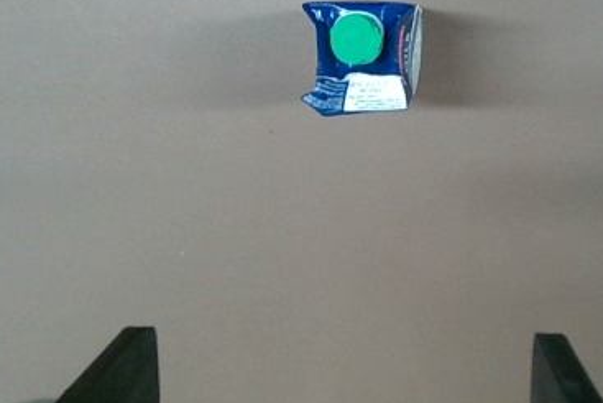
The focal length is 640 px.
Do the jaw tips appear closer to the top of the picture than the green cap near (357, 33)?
no
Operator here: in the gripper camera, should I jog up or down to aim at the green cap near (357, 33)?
up
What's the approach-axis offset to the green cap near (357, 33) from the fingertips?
roughly 23cm
